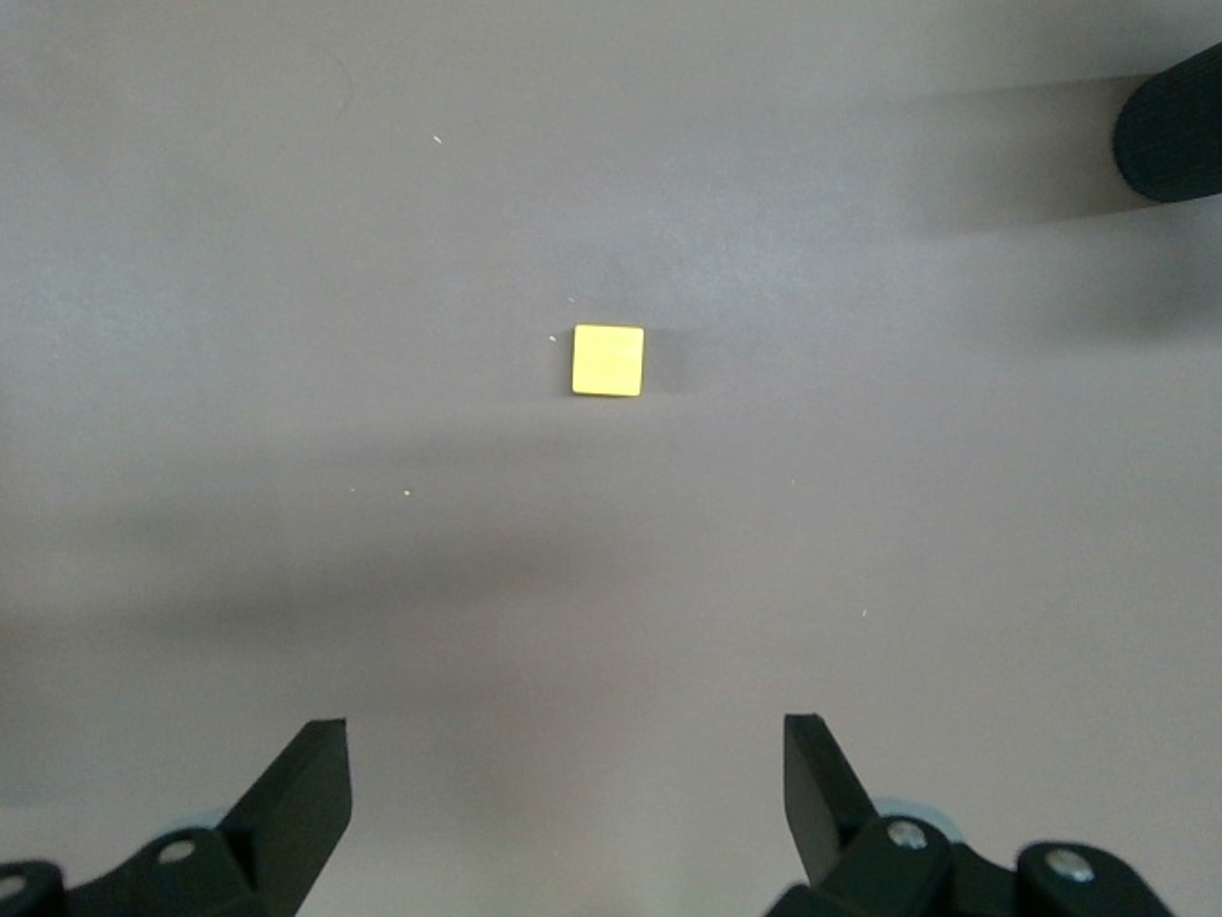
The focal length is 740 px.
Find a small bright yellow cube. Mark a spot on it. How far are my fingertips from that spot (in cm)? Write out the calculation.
Where the fingertips would meet: at (567, 730), depth ≈ 16.4 cm
Small bright yellow cube: at (608, 352), depth ≈ 53.6 cm
Ahead = object depth − fingertip depth = 53.6 − 16.4 = 37.2 cm
Right of the fingertips ≈ 0.5 cm
Down from the fingertips ≈ -13.9 cm
Straight-line distance = √(ahead² + right² + down²) = √(37.2² + 0.5² + (-13.9)²) = 39.7 cm
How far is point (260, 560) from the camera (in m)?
0.615
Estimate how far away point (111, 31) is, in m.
0.546
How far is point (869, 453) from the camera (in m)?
0.592
